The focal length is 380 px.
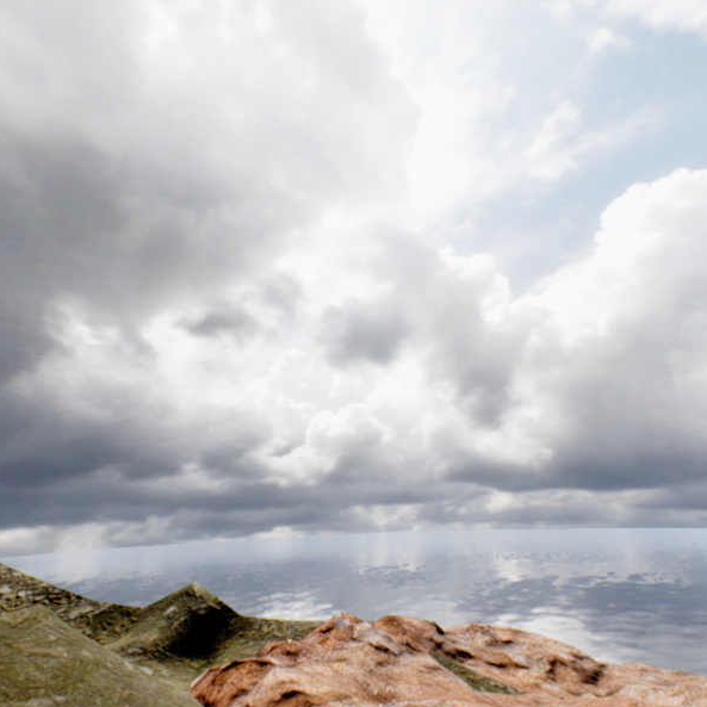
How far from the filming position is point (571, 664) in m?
33.4

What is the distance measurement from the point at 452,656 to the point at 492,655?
4.99 m

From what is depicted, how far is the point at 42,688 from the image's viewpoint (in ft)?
44.1

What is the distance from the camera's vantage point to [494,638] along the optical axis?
35.2 metres

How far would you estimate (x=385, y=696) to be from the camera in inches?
798

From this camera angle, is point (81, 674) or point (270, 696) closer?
point (81, 674)

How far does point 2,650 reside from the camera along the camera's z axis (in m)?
14.2

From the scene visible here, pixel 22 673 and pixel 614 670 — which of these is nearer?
pixel 22 673

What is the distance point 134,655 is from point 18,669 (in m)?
16.5

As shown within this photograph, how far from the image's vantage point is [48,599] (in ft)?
117

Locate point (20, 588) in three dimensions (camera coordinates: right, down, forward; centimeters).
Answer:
(-3233, 2293, 3609)

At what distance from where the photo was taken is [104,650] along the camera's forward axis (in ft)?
56.4

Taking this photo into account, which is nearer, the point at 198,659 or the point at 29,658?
the point at 29,658

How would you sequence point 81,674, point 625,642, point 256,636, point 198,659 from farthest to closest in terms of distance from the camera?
point 625,642 → point 256,636 → point 198,659 → point 81,674

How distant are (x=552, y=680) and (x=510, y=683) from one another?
15.7 ft

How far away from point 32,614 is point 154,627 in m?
18.0

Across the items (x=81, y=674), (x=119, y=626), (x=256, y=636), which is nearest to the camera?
(x=81, y=674)

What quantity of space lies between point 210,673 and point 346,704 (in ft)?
29.1

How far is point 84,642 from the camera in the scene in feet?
54.5

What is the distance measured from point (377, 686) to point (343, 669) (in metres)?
2.03

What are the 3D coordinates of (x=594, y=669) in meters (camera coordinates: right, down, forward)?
(21.24, 28.05, 33.32)

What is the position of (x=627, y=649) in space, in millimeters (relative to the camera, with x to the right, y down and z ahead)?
(48333, 52465, 66731)

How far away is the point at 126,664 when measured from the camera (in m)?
17.4
